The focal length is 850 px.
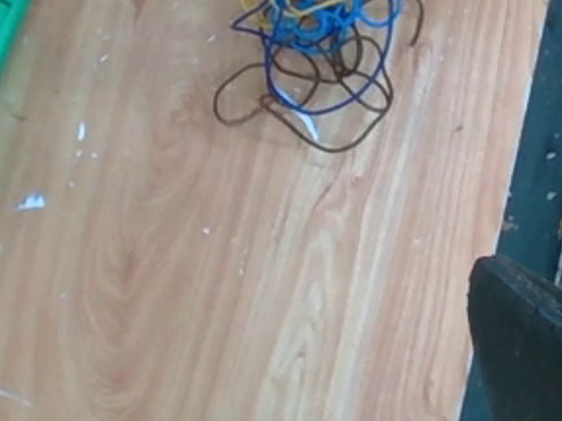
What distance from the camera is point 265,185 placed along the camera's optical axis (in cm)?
41.7

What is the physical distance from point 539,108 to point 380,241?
10.5 centimetres

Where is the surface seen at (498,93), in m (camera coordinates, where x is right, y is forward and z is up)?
(0.108, 0.426, 0.059)

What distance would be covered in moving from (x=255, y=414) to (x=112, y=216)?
0.385ft

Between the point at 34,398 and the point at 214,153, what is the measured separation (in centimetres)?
14.7

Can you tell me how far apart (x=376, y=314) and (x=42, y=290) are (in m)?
0.163

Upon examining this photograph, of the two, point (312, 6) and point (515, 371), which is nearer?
point (515, 371)

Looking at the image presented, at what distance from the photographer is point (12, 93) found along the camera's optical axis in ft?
1.351

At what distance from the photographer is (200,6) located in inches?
16.52

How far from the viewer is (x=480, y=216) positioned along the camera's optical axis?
42.3cm

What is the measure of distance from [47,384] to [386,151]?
0.200 m

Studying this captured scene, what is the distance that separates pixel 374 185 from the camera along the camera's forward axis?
16.55 inches

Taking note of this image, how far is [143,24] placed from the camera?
1.370 feet

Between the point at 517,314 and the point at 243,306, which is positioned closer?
the point at 517,314

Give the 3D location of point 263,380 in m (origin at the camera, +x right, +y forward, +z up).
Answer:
(-0.009, 0.412, -0.081)

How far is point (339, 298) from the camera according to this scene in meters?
0.416

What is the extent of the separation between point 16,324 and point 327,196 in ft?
0.537

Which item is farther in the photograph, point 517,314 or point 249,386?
point 249,386

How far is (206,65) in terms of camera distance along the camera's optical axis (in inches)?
16.46

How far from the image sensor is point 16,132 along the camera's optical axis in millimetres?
411

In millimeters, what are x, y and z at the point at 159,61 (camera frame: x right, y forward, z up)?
(-61, 417, 75)
